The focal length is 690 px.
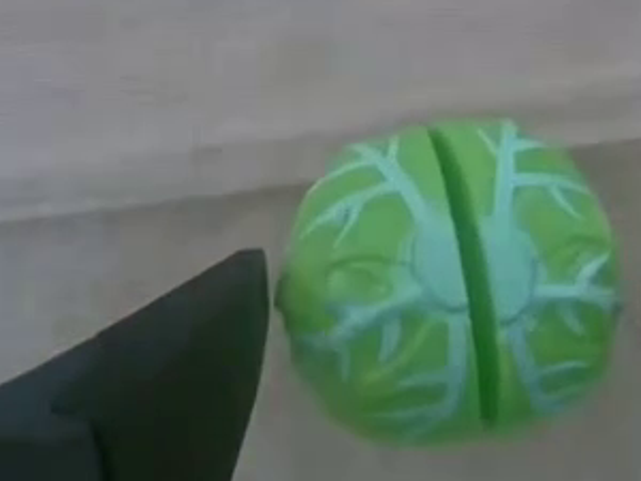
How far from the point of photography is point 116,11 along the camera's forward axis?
0.410 ft

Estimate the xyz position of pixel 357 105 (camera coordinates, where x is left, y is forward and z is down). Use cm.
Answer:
(-0.7, 12.4, -2.4)

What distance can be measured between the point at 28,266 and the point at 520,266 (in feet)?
0.276

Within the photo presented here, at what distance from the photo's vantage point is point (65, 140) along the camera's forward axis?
0.413ft

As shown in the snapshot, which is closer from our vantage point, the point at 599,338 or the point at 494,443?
the point at 599,338

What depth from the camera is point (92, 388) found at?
0.226 feet

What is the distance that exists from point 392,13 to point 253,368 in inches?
2.62

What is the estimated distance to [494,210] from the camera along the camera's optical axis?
0.096m

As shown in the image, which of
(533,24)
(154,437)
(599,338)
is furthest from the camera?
(533,24)

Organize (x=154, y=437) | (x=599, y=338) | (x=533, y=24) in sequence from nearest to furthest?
(x=154, y=437), (x=599, y=338), (x=533, y=24)

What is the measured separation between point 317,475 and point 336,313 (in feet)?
0.140

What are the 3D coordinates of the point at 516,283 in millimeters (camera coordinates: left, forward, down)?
(-27, 93, 6)

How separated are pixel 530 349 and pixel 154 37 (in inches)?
3.28

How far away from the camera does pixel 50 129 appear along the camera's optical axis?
0.126 metres

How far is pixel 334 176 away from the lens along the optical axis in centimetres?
10.7

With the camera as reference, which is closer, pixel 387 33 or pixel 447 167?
pixel 447 167

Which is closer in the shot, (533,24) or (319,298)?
(319,298)

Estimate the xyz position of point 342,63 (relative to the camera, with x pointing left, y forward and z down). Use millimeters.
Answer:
(-4, 124, -32)

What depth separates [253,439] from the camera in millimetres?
127

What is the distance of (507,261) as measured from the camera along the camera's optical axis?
94mm

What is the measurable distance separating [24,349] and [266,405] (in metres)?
0.043

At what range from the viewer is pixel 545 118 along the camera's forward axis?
0.405 ft

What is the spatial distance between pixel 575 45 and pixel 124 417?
0.100m
